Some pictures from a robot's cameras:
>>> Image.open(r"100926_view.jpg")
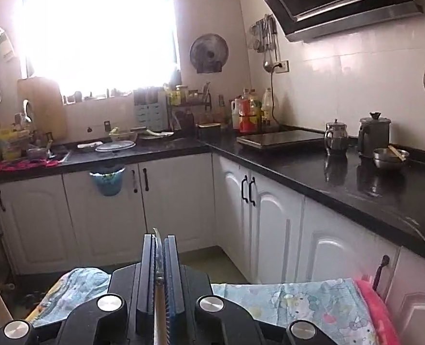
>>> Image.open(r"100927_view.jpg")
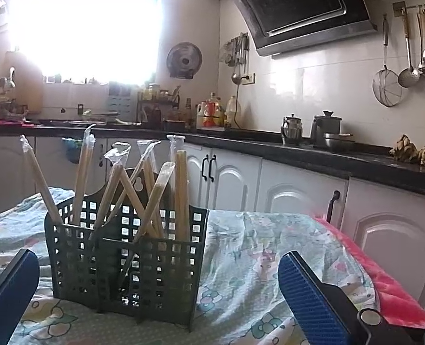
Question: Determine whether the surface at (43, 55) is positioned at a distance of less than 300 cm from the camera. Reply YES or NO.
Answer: YES

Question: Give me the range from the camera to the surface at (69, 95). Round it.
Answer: The camera is separated from the surface at (69, 95) by 192 cm.

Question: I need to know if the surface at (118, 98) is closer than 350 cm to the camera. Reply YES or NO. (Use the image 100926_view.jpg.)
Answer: YES

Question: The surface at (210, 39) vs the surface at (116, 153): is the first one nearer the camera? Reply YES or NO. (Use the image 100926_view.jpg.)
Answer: NO

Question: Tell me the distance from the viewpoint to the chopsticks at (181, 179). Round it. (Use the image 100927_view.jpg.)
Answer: From the lens, the chopsticks at (181, 179) is about 34 cm away.

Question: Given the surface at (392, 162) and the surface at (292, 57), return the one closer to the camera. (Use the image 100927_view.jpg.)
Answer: The surface at (392, 162) and the surface at (292, 57) differ in depth, and the closer of them is the surface at (392, 162).

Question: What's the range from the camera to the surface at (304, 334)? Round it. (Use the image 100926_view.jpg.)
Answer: Seen from the camera, the surface at (304, 334) lies at a depth of 7 cm.

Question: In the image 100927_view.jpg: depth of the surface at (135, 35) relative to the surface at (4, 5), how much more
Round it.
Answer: Behind the surface at (4, 5), at a greater camera distance, sits the surface at (135, 35), by 62 cm.

